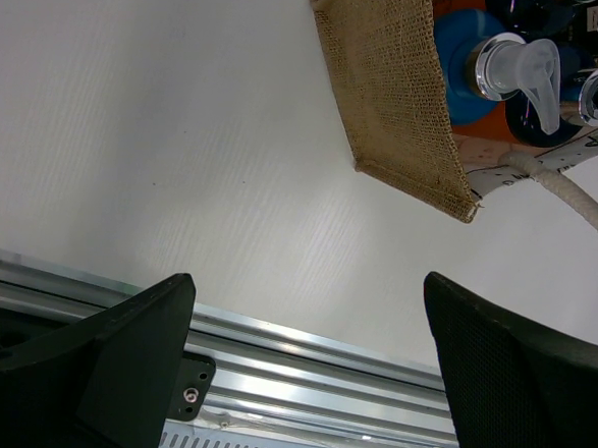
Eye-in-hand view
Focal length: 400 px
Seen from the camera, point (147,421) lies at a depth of 108 mm.
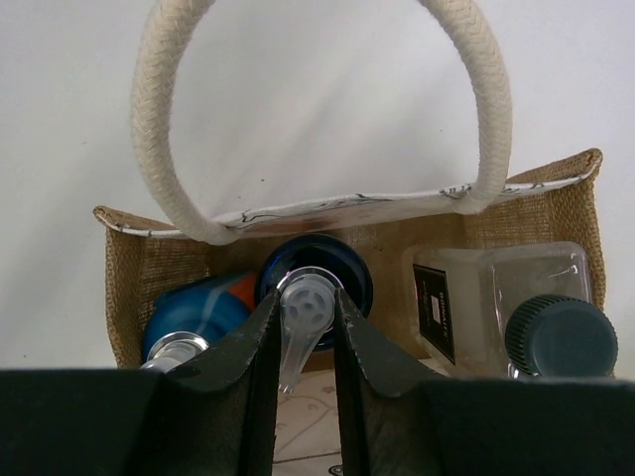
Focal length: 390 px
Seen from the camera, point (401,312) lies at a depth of 312 mm.
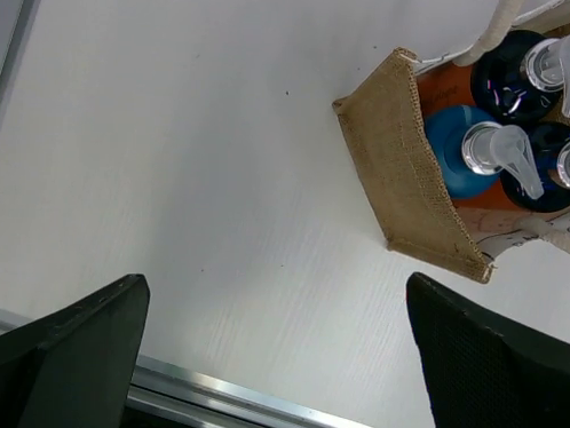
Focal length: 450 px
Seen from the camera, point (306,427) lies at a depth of 414 mm.
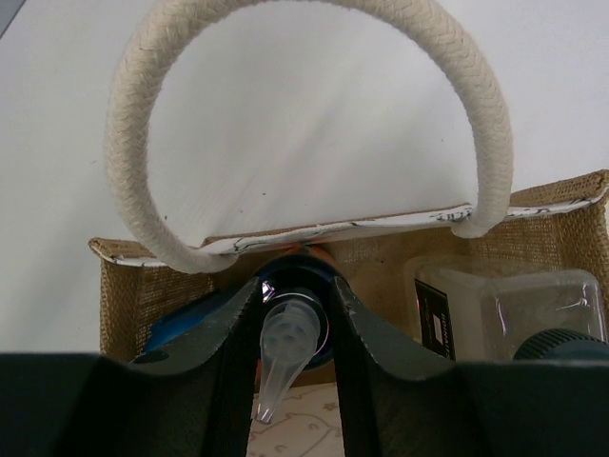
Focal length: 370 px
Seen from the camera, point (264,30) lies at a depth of 312 mm.
